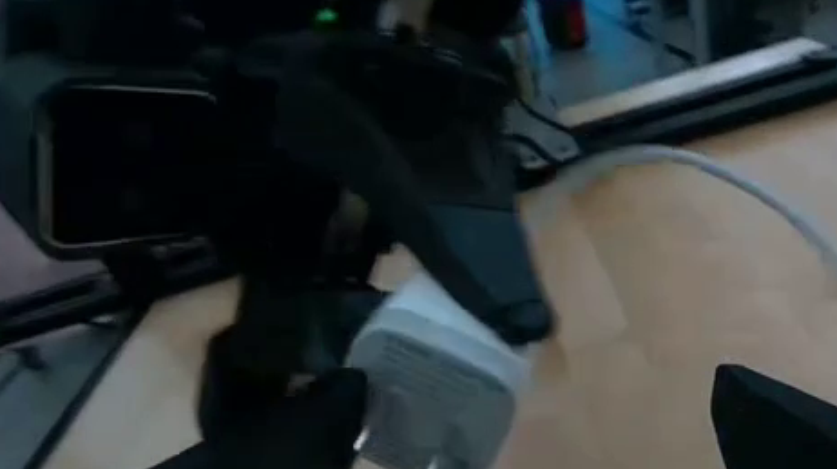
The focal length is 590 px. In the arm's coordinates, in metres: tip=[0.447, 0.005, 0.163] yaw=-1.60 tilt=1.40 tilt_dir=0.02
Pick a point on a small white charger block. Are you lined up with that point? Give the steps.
Small white charger block: at (439, 363)
Spot straight below the gripper: (531, 390)
Offset right in the image: about -0.014 m
Offset up in the image: about -0.003 m
Image right, in the arm's axes = (cos(yaw), sin(yaw)) = (cos(-1.60), sin(-1.60)) = (-0.029, -1.000)
Image up, in the arm's axes = (-sin(yaw), cos(yaw)) = (1.000, -0.029)
Move = offset right * image right + offset up * image up = -0.014 * (-0.029, -1.000) + (-0.003) * (1.000, -0.029) = (-0.003, 0.014) m
New position = tip + move = (0.447, 0.005) + (-0.003, 0.014) = (0.444, 0.019) m
Length of the move = sqrt((-0.003)^2 + 0.014^2) = 0.014 m
Lined up (within 0.02 m)? 0.014 < 0.02, so yes
